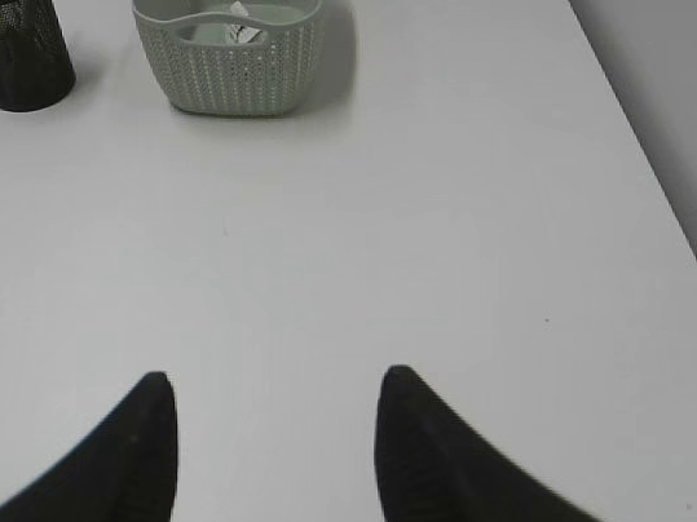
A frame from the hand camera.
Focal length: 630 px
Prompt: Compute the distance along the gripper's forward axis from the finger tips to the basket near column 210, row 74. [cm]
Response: 41.3 cm.

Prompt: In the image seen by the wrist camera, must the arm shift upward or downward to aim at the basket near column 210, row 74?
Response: Up.

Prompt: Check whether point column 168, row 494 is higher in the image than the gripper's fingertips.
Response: No.

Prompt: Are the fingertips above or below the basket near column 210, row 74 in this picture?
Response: Below.

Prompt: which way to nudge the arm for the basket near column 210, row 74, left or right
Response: Left.

